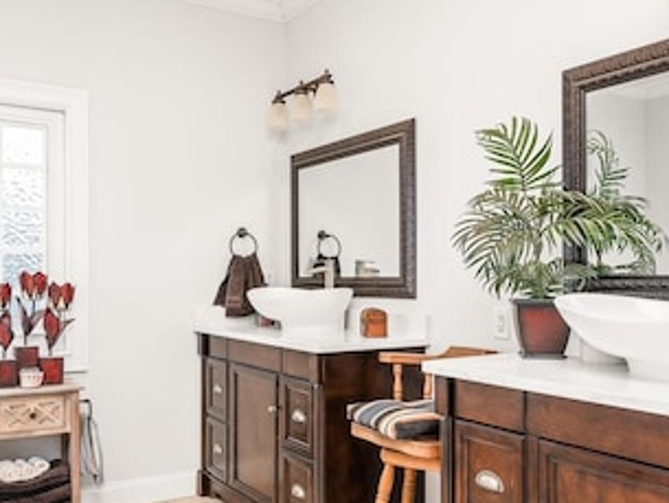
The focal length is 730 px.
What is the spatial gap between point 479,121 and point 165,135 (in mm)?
1756

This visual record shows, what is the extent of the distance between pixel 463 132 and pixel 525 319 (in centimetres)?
92

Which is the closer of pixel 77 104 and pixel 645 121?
pixel 645 121

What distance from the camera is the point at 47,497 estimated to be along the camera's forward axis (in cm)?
316

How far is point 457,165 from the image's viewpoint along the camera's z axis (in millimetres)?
2881

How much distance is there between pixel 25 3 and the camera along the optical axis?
3.45m

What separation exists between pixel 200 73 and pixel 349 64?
864 millimetres

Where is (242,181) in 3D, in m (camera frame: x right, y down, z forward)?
(-0.51, -0.38, 4.02)

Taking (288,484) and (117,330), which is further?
(117,330)

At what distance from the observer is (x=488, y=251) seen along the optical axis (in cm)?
248

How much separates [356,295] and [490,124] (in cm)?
108

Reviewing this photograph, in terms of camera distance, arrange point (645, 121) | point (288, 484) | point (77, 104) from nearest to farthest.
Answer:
point (645, 121), point (288, 484), point (77, 104)

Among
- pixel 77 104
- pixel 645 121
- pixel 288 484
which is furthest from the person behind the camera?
pixel 77 104

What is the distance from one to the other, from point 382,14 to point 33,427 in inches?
94.0

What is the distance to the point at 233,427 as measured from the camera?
11.4 feet

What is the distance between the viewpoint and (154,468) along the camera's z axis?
3.71 metres

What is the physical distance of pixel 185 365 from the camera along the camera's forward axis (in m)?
3.81

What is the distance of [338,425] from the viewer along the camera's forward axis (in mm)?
2793

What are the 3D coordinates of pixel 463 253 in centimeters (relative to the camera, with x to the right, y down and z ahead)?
(49, 1, 279)

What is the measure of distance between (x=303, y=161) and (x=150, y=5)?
112 centimetres

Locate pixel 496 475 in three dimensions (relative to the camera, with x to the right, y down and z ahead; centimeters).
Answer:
(43, 59, 193)

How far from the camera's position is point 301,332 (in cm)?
325
